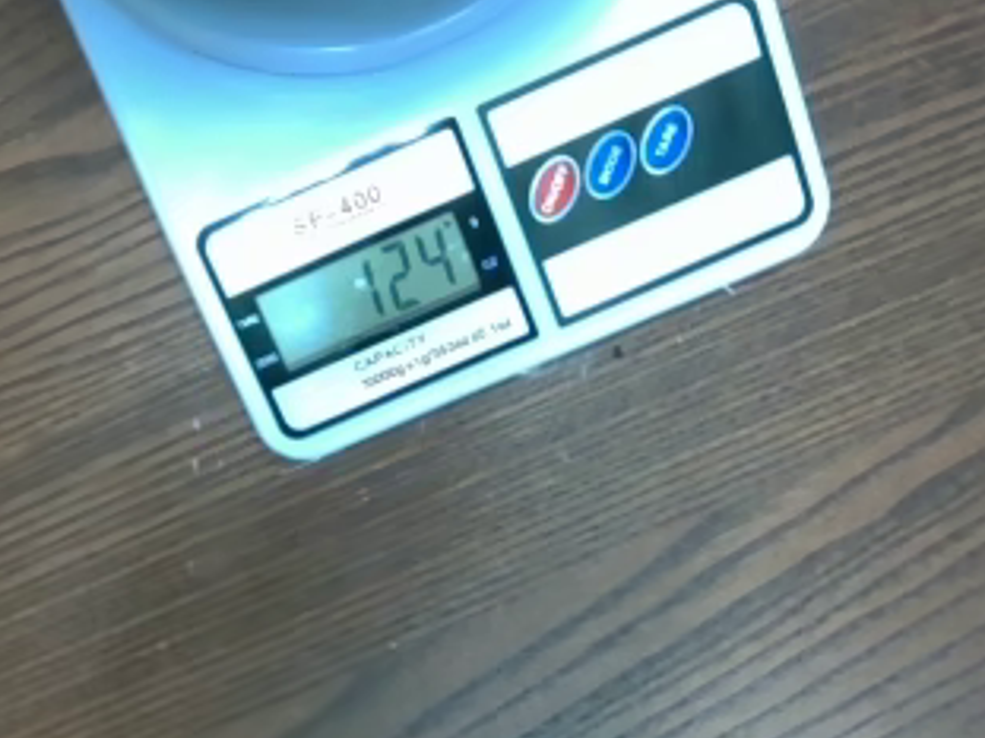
Prompt: the spot where the display near (406, 273) is: what camera-relative move (left/right, up/down, forward/back) gets the scale near (470, 134) there? (Unit: inches) Positive means right and down and forward.
Response: -0.6, 1.2, 0.3

Prompt: Is the display narrow enough for the fingers, given they open to 0.4 in? (Y/N)
Response: N

